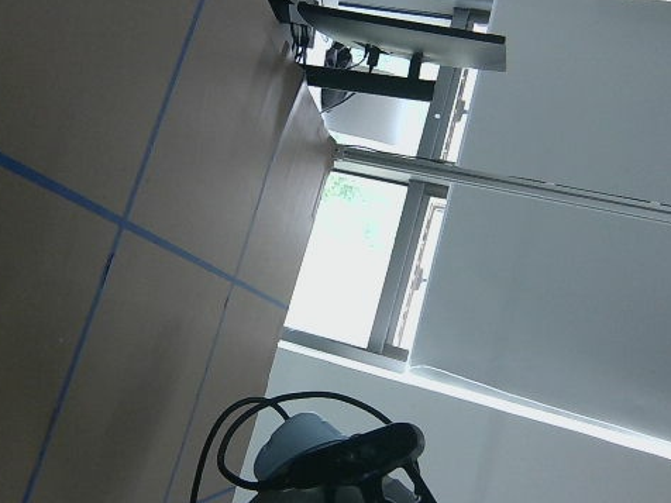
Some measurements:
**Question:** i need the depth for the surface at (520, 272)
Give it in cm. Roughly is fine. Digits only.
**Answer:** 224

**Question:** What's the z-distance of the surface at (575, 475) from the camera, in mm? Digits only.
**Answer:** 2088

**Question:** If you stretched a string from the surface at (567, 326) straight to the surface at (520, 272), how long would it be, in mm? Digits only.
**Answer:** 223

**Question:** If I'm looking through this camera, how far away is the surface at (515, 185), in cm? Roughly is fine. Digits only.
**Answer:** 140

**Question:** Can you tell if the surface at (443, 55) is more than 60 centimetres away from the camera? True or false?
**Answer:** True

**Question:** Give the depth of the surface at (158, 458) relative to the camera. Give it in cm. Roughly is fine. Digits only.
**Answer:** 97

